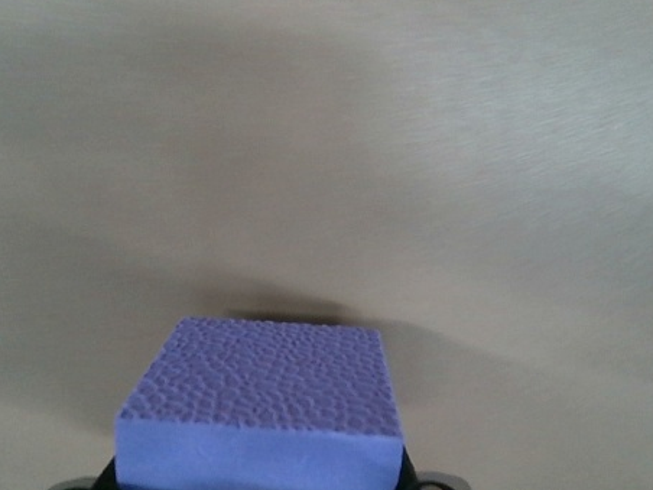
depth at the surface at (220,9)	16.1 cm.
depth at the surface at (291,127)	17.1 cm.
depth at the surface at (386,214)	17.8 cm.
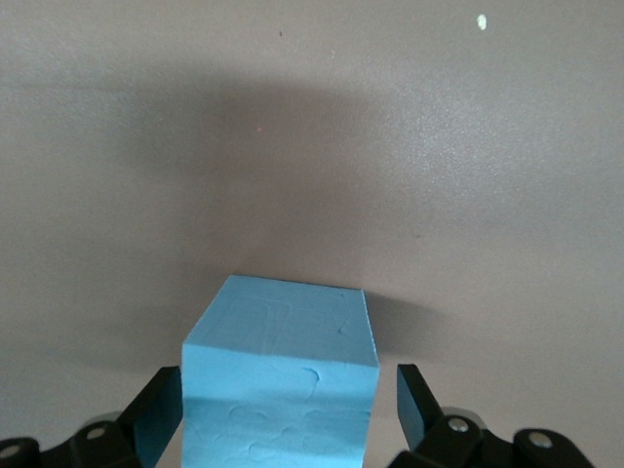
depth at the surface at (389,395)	18.2 cm.
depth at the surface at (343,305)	15.3 cm.
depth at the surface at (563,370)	17.4 cm.
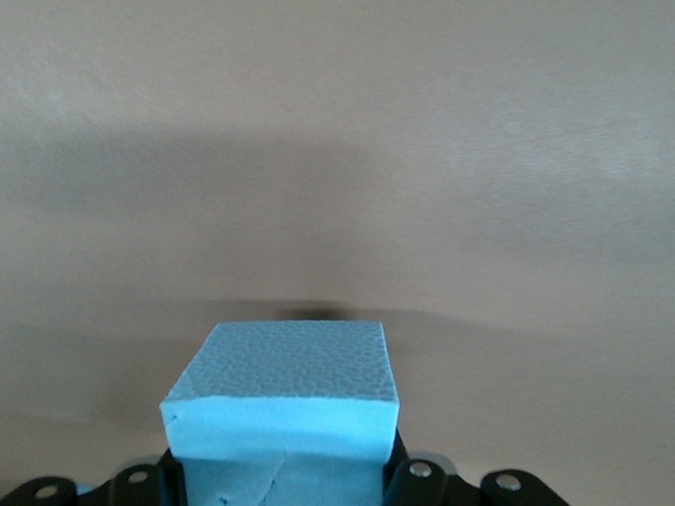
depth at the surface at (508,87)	18.1 cm.
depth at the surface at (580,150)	18.5 cm.
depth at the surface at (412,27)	17.8 cm.
